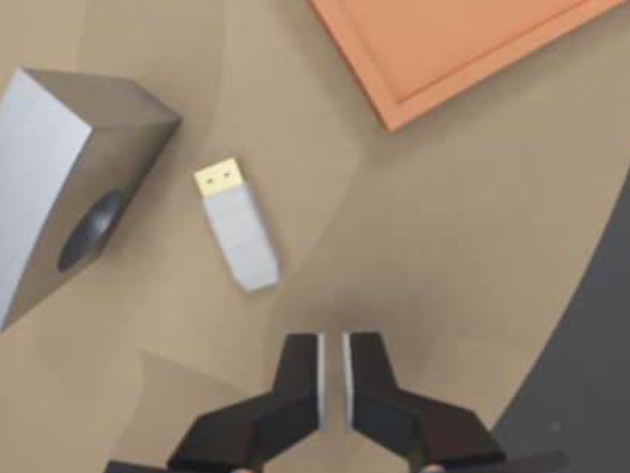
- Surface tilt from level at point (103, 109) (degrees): 90
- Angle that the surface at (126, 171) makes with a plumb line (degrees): 0
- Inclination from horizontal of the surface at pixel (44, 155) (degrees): 0
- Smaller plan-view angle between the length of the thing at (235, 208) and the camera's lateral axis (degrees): 70
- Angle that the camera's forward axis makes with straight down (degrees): 17
